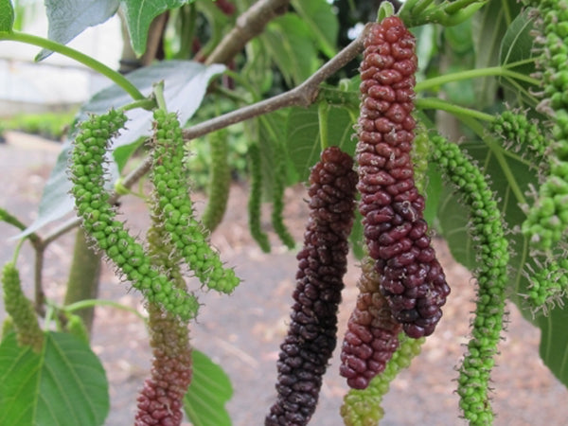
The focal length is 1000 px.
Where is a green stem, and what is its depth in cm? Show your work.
Position in the image: (473, 76)
Edges: (416, 85), (537, 79)
Size in pixels = √((537 - 416)² + (85 - 79)²) = 121 px
Physical size ≈ 3.5 cm
Depth = focal length · physical size / size in pixels = 1000 · 3.5 / 121 = 28.9 cm
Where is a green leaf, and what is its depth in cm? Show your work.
Position in the image: (137, 125)
Edges: (14, 237), (196, 62)
Size in pixels = √((196 - 14)² + (237 - 62)²) = 252 px
Physical size ≈ 8.6 cm
Depth = focal length · physical size / size in pixels = 1000 · 8.6 / 252 = 34.1 cm
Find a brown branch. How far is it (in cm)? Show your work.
Position in the image: (242, 115)
Edges: (44, 239), (367, 29)
Size in pixels = √((367 - 44)² + (239 - 29)²) = 385 px
Physical size ≈ 11.2 cm
Depth = focal length · physical size / size in pixels = 1000 · 11.2 / 385 = 29.1 cm
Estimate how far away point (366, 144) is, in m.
0.237
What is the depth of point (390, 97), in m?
0.237
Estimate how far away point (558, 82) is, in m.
0.211
